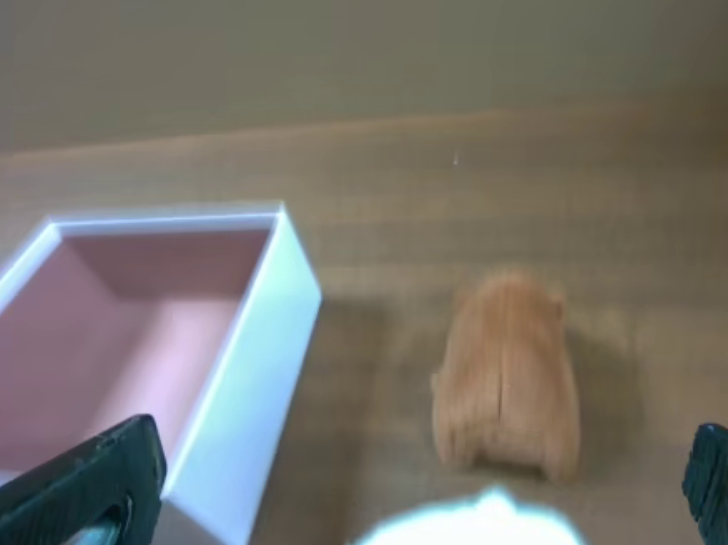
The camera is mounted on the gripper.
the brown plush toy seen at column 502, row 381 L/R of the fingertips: right
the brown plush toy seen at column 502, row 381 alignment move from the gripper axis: right by 0.033 m, down by 0.102 m
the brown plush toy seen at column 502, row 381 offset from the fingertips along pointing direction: 0.145 m
